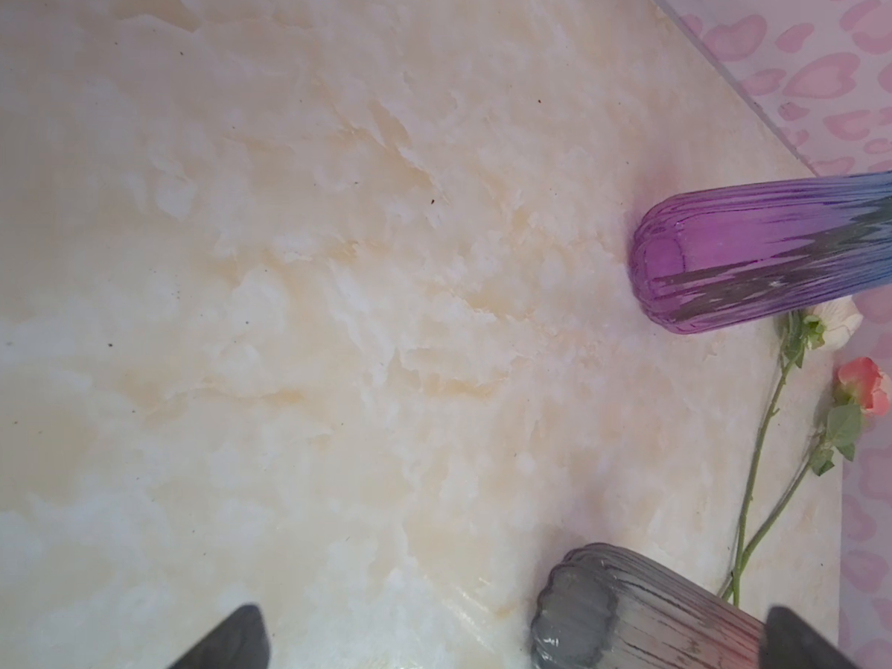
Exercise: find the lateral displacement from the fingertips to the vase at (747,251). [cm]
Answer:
right by 17.0
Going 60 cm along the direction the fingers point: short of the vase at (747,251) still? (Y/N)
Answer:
N.
